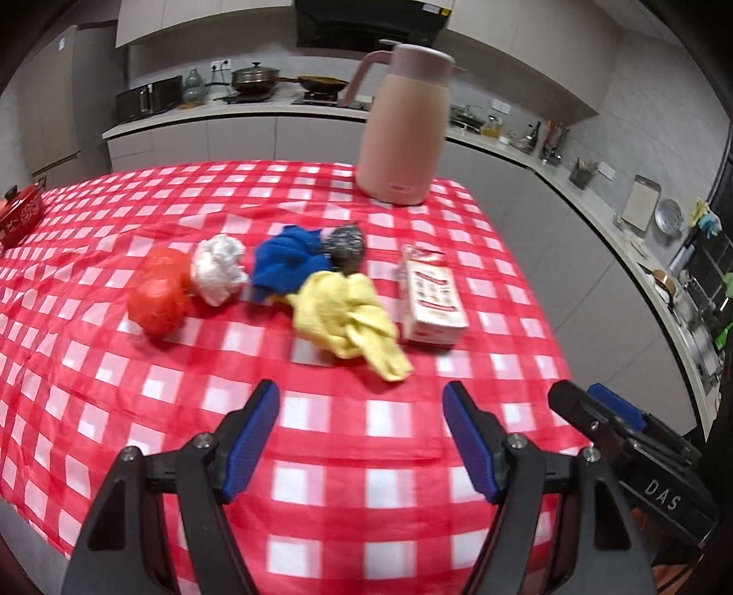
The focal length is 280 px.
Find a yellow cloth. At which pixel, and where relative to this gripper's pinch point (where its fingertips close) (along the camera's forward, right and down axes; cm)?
(348, 321), offset (9.3, -0.7, -2.7)

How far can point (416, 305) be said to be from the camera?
0.24m

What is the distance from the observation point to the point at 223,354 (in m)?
0.22

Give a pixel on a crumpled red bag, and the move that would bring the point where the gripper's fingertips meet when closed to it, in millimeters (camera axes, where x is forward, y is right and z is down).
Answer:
[158, 298], offset (46, -153, -45)

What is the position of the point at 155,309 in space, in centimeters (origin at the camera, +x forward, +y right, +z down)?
(17.6, -15.6, -0.2)

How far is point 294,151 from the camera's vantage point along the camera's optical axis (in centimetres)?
141.5

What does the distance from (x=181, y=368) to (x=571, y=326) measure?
163.9cm

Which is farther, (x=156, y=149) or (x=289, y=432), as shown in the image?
(x=156, y=149)

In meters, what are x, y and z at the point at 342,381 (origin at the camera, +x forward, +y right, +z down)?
(0.220, -0.012, 0.056)

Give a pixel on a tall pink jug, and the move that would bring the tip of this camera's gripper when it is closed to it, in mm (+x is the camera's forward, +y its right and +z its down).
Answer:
(403, 133), offset (205, 66, -288)

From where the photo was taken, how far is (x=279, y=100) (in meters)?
1.34

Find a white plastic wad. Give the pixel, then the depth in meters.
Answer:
(218,268), 0.218 meters

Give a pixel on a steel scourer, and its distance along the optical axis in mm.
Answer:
[345,245], 267 mm

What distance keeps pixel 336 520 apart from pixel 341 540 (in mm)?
16

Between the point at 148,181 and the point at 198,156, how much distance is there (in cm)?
130.8

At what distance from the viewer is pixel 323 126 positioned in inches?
51.59

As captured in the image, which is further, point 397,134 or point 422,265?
point 397,134

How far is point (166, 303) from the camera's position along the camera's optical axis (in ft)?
0.59

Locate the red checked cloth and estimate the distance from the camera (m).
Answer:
(321, 435), 0.188 m

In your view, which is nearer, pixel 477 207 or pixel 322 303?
pixel 322 303

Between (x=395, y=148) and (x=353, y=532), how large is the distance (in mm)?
443

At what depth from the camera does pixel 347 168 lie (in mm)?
506

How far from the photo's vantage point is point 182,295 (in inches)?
7.64
